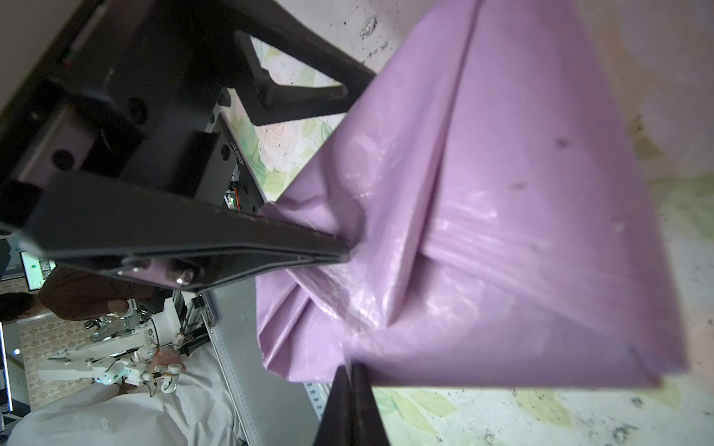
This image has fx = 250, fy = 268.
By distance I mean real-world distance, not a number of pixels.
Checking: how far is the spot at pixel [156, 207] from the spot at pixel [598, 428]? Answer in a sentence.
Measured point to point, the spot at pixel [156, 207] and the spot at pixel [598, 428] are 0.250 m apart.
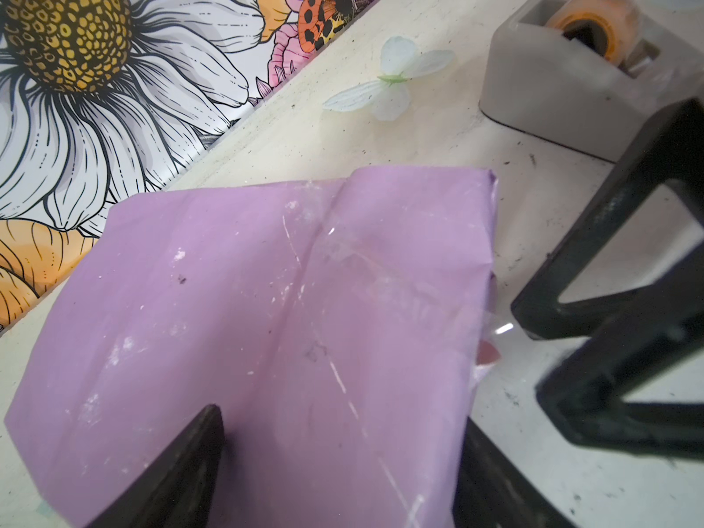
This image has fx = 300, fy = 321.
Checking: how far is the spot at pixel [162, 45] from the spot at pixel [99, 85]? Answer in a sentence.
Measured point to point, the spot at pixel [162, 45] and the spot at pixel [99, 85] are 0.067 m apart.
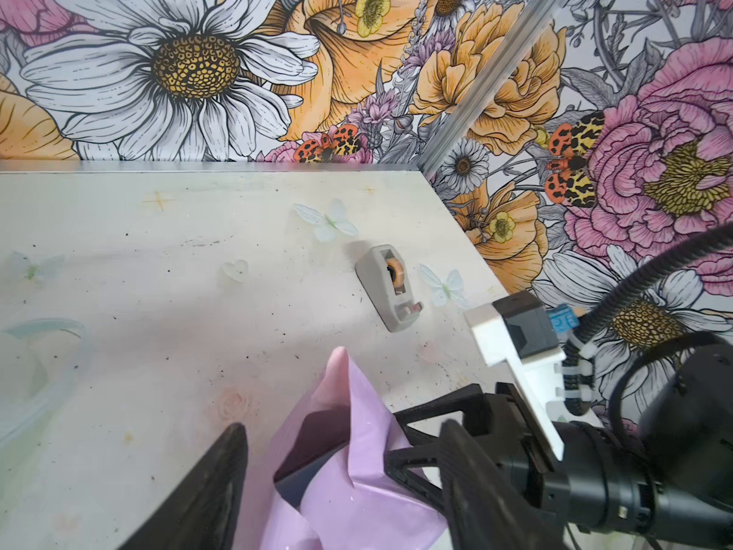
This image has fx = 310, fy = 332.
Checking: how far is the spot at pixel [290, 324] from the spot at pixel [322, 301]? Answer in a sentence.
Measured point to point, the spot at pixel [290, 324] and the spot at pixel [322, 301] are 0.061 m apart.
